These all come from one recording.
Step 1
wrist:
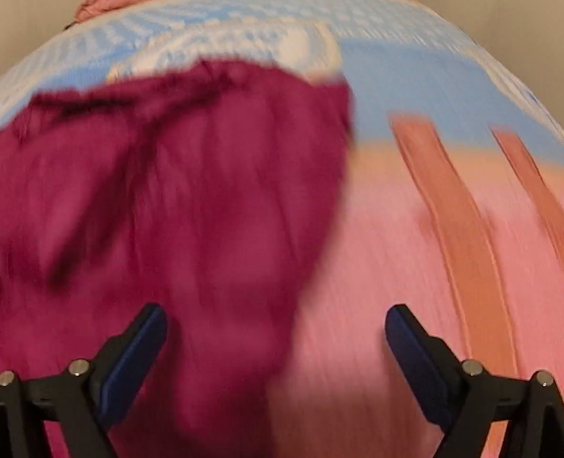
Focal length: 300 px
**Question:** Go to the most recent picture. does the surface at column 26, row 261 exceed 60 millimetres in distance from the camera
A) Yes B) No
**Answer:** A

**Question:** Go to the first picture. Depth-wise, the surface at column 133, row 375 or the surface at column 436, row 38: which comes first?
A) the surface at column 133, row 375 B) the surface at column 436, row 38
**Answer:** A

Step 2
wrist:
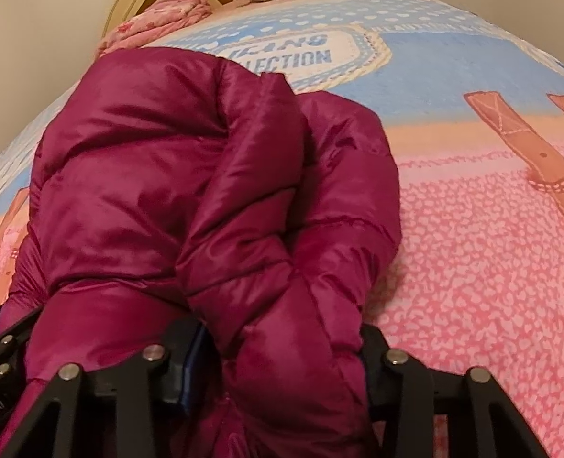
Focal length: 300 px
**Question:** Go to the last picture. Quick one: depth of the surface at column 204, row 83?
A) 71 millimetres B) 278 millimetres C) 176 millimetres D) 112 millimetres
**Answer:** D

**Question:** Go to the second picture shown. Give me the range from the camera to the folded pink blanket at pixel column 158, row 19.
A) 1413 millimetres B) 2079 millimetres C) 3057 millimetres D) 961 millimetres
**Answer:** D

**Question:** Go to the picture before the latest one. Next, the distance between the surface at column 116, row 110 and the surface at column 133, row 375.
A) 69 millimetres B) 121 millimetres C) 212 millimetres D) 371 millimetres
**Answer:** C

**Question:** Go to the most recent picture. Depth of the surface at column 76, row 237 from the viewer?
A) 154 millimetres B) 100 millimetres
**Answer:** B

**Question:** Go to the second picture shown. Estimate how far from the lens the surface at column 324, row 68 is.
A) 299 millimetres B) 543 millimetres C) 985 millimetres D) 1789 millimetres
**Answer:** A

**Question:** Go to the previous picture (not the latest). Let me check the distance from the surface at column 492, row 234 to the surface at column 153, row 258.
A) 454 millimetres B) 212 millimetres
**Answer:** B

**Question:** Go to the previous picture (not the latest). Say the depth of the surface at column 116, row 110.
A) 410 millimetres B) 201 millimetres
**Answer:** B

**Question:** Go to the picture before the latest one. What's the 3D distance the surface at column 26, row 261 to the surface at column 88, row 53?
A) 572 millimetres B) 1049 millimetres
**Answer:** A

